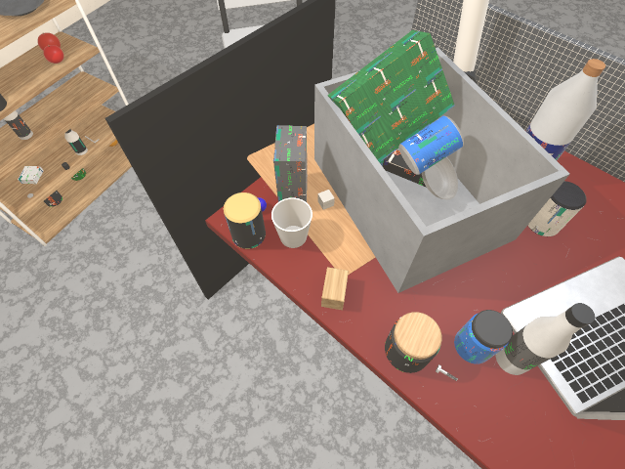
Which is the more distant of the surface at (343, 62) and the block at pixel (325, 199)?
the surface at (343, 62)
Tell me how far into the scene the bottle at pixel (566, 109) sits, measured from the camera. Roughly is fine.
around 30 inches
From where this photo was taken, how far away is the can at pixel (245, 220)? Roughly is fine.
around 31 inches
